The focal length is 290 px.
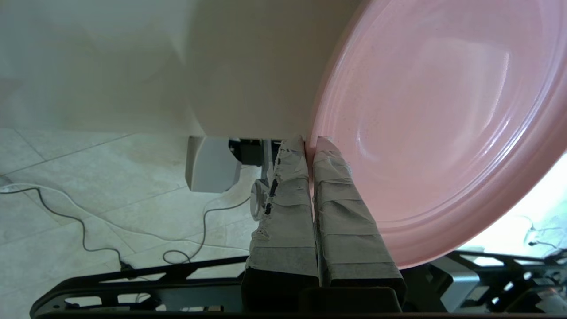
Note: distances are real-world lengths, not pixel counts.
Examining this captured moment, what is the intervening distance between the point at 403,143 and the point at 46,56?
0.212 m

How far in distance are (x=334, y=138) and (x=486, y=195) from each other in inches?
5.25

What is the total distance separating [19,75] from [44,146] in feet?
4.158

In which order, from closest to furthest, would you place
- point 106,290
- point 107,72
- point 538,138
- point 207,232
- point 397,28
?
point 397,28, point 107,72, point 538,138, point 106,290, point 207,232

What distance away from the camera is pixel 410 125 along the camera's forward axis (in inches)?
7.14

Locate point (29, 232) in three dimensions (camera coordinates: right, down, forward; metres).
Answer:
(-1.219, 0.329, 1.364)

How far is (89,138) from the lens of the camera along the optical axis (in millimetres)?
1144

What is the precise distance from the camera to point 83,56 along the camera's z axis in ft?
0.515

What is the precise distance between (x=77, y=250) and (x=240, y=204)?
87.7 cm

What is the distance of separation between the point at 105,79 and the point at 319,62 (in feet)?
0.419

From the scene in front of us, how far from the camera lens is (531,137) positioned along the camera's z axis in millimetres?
196

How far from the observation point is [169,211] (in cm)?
142.7

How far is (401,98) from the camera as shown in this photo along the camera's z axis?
16.9cm

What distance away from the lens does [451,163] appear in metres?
0.206

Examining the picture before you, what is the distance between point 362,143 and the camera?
17.3cm

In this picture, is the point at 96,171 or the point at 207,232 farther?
the point at 207,232

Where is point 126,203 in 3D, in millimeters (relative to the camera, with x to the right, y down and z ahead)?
(-746, 188, 1355)

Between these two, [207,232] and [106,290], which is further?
[207,232]

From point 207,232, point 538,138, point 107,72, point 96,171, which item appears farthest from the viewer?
point 207,232

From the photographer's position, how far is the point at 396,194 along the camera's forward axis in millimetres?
201

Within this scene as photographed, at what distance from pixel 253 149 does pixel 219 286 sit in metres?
0.770

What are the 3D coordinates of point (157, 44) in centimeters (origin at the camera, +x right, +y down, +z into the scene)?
(-7.1, -6.7, 16.1)

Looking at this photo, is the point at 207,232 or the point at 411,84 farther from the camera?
the point at 207,232
